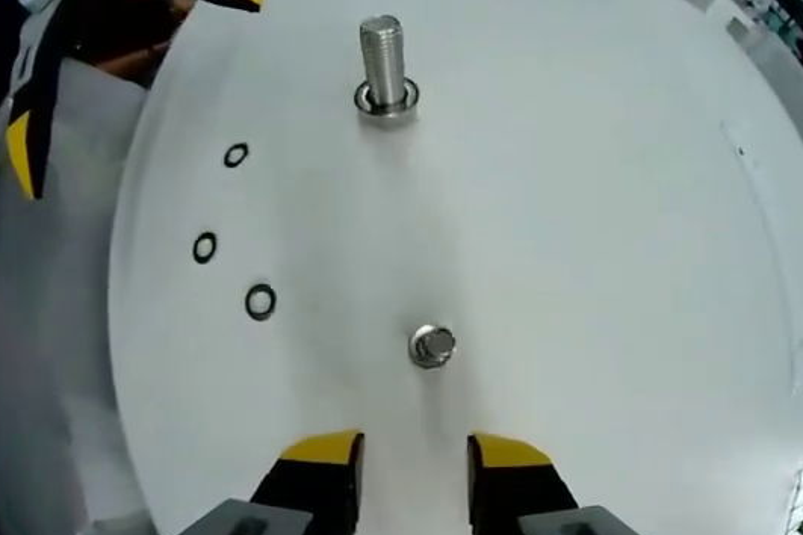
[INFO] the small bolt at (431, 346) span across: 0.8 inches.
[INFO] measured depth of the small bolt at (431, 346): 5.5 inches.
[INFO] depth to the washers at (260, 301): 6.0 inches.
